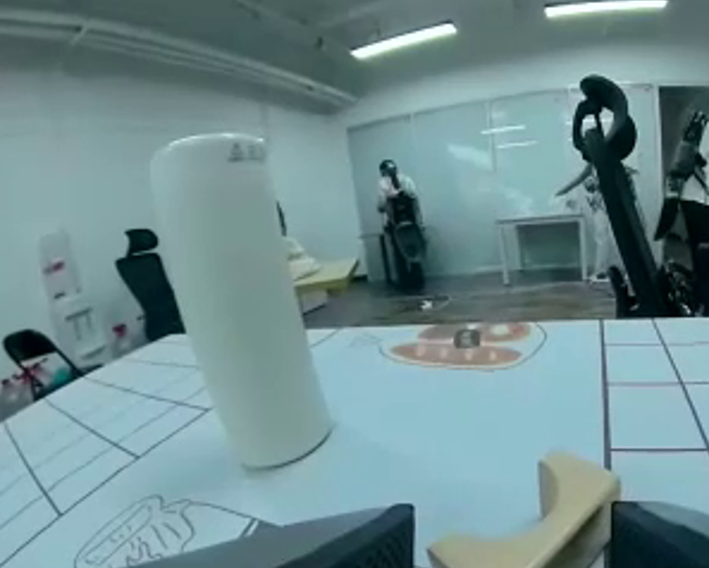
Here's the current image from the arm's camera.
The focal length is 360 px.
Seen from the camera, the tan block @ x=523, y=557 lies at a depth of 0.2 feet.
Between point x=509, y=99 and point x=626, y=247, the one more in the foreground is point x=626, y=247.
Given point x=278, y=36 and point x=414, y=161, the farther one from the lens is point x=414, y=161.
Along the camera's viewing axis, point x=464, y=118 is 15.2 feet out.
The picture puts point x=636, y=56 at a depth of 10.6 feet.
In camera coordinates, point x=261, y=58 has a depth of 13.7 feet.
Point x=414, y=161 lies at a distance from the tan block @ x=523, y=557 of about 17.9 feet.
